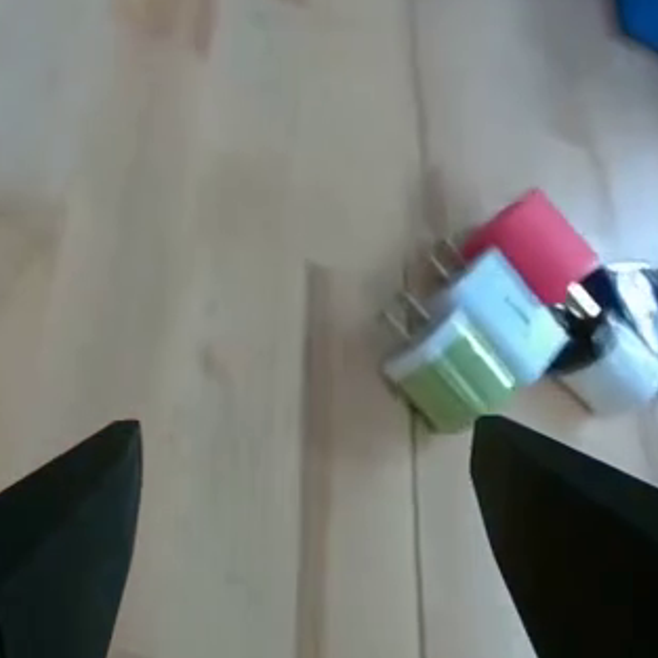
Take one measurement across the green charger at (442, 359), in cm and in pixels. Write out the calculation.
Actual size: about 3.6 cm
Edge pixels: (404, 394), (476, 330)
Apparent size = sqrt((476 - 404)^2 + (394 - 330)^2) = 96 px
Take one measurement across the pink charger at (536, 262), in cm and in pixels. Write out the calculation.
Actual size: about 4.0 cm
Edge pixels: (496, 217), (566, 296)
Apparent size = sqrt((566 - 496)^2 + (296 - 217)^2) = 106 px
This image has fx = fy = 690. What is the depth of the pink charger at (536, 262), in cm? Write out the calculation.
Depth = focal length * actual size / apparent size = 690 * 4.0 / 106 = 26.0 cm
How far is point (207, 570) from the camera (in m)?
0.201
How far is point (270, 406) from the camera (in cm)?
22.8
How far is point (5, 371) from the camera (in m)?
0.197
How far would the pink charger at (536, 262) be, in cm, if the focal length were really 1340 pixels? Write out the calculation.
Depth = focal length * actual size / apparent size = 1340 * 4.0 / 106 = 50.6 cm
